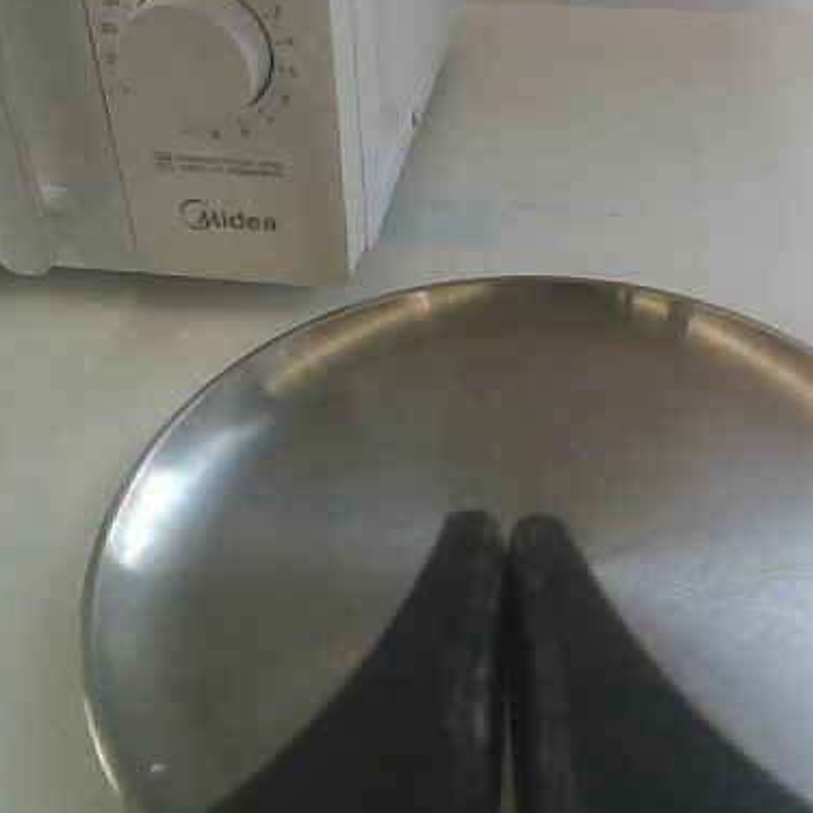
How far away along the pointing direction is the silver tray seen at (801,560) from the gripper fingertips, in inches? Roughly 7 in
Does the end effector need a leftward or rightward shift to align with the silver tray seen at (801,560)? Right
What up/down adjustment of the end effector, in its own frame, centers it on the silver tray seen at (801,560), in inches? Down by 4 in
